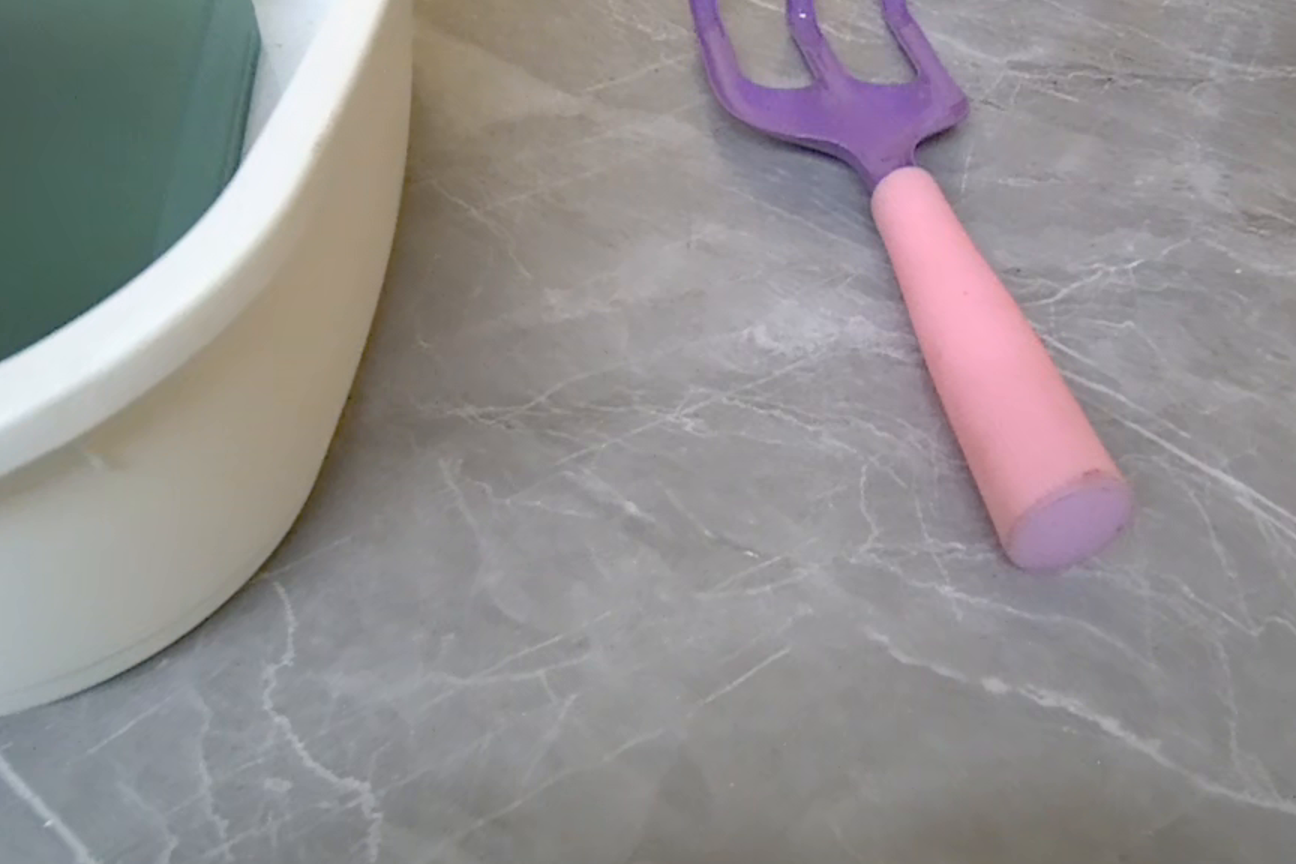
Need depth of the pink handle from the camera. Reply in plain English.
About 19.1 centimeters.

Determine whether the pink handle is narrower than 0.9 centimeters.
No.

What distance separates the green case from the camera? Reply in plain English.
Somewhere near 21.7 centimeters.

